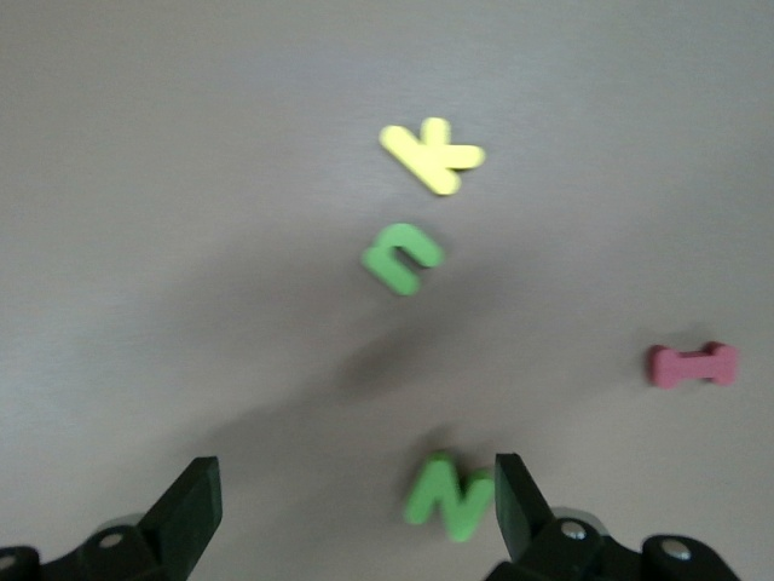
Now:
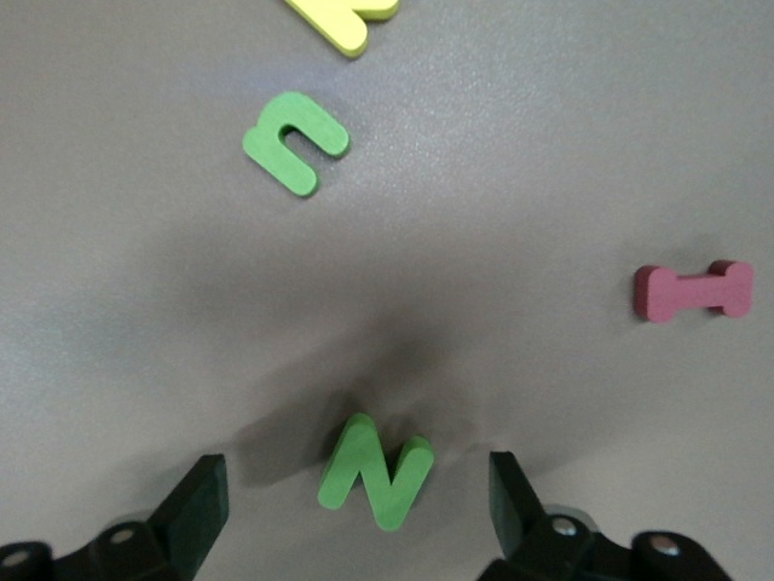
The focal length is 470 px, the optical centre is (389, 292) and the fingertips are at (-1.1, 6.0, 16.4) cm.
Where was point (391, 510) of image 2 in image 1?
[461, 525]
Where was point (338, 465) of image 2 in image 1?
[418, 490]
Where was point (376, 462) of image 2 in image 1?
[449, 489]
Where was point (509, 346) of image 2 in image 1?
[551, 403]
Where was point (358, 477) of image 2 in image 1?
[435, 500]
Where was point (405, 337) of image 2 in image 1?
[474, 396]
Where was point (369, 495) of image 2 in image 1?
[444, 514]
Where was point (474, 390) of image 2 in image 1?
[525, 436]
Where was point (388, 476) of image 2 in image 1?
[459, 499]
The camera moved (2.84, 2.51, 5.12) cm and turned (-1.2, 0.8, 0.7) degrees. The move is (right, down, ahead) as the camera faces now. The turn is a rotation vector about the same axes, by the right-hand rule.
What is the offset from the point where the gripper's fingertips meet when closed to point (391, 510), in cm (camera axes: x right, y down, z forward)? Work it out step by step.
In image 1: (461, 525)
Lens distortion: small
With the camera's turn undone = (461, 525) rotated by (1.2, -0.8, -0.7) degrees = (456, 512)
Parallax in x = 456 - 391 = 65 px
Pixels from centre = 456 - 389 = 67 px
Depth = (focal length * move right - pixels from centre * move ahead) / parallax = (470 * 2.84 - 67 * 5.12) / 65 = (1334.8 - 343.04) / 65 = 991.76 / 65 = 15.3 cm
Right of the camera = (x - centre x) * depth / focal length = (391 - 389) * 15.3 / 470 = 0.1 cm
Down from the camera = (y - centre y) * depth / focal length = (510 - 292) * 15.3 / 470 = 7.1 cm
Offset = (right, down, depth) - fingertips = (0.1, 7.1, 15.3) - (-1.1, 6.0, 16.4) = (1.2, 1.1, -1.1) cm
Would the fingertips close on that exact spot? yes
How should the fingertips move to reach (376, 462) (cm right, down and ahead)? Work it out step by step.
In image 1: (449, 489)
Lens distortion: small
With the camera's turn undone = (449, 489) rotated by (1.2, -0.8, -0.7) degrees = (444, 477)
Parallax in x = 444 - 376 = 68 px
Pixels from centre = 444 - 389 = 55 px
Depth = (focal length * move right - pixels from centre * move ahead) / parallax = (470 * 2.84 - 55 * 5.12) / 68 = (1334.8 - 281.6) / 68 = 1053.2 / 68 = 15.5 cm
Right of the camera = (x - centre x) * depth / focal length = (376 - 389) * 15.5 / 470 = -0.4 cm
Down from the camera = (y - centre y) * depth / focal length = (462 - 292) * 15.5 / 470 = 5.6 cm
Offset = (right, down, depth) - fingertips = (-0.4, 5.6, 15.5) - (-1.1, 6.0, 16.4) = (0.7, -0.4, -0.9) cm
Would the fingertips close on that exact spot? yes
